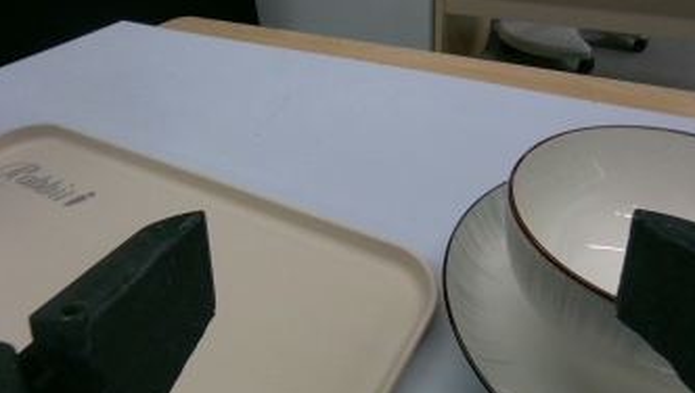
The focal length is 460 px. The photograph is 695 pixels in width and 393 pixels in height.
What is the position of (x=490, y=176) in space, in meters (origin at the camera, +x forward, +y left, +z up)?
(0.294, -0.094, 0.013)

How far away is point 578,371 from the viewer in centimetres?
17.9

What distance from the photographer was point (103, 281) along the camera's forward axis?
0.224ft

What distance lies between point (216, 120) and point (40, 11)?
94.9 cm

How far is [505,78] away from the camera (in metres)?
0.45

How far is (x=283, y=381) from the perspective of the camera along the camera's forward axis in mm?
194

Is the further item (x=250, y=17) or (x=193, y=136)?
(x=250, y=17)

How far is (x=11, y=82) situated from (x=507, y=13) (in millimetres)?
1198

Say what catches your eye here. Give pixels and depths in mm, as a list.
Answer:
- bowl (595, 199): 205 mm
- tray (243, 293): 234 mm

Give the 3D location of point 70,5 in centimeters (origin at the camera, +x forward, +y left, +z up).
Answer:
(110.3, 65.0, 45.0)

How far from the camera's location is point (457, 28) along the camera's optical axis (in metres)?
1.52

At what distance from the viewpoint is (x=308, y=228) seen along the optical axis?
0.871 feet

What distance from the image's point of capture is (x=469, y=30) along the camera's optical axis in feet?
5.32

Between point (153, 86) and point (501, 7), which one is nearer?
point (153, 86)

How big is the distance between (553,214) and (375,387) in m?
0.11

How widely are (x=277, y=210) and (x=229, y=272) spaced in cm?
4.9

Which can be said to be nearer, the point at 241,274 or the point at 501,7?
the point at 241,274

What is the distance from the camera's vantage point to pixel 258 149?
34.4cm
